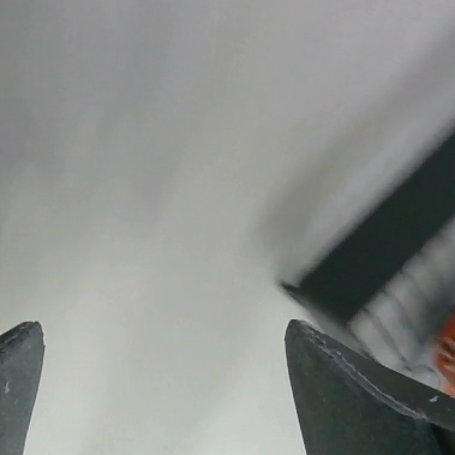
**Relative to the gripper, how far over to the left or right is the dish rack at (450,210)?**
Right: 14.6 cm

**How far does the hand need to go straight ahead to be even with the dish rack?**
Approximately 9.6 cm

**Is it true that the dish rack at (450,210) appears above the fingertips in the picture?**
Yes

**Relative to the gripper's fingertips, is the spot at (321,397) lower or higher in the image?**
Lower

